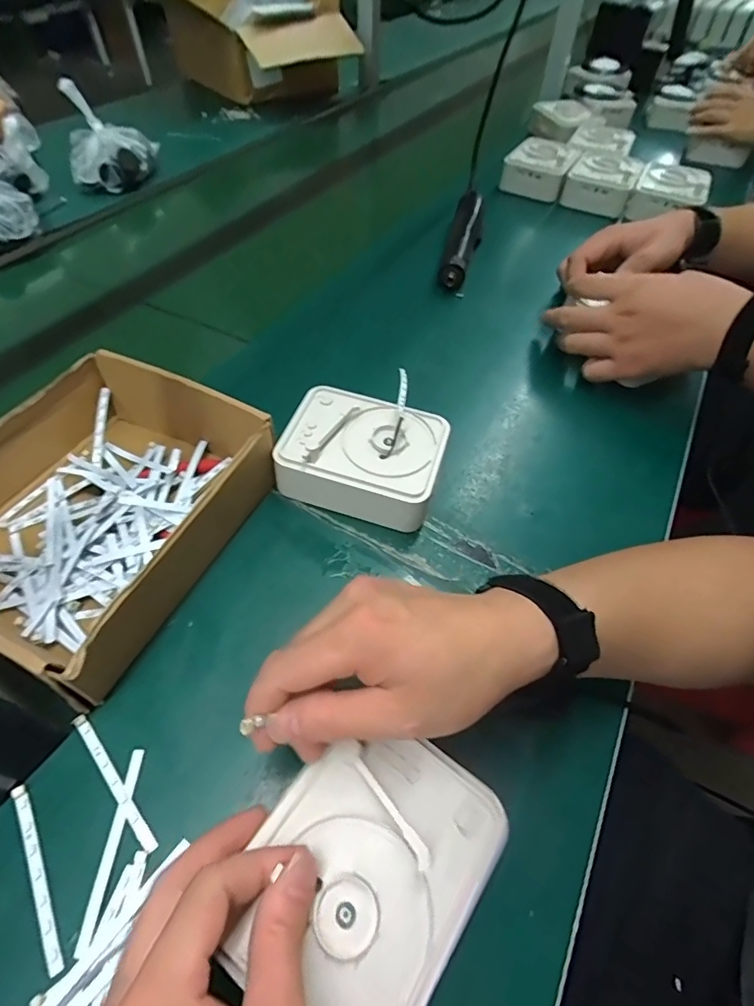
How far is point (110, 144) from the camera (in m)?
0.718
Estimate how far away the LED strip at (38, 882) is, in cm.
25.2
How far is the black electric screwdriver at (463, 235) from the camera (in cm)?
65.3
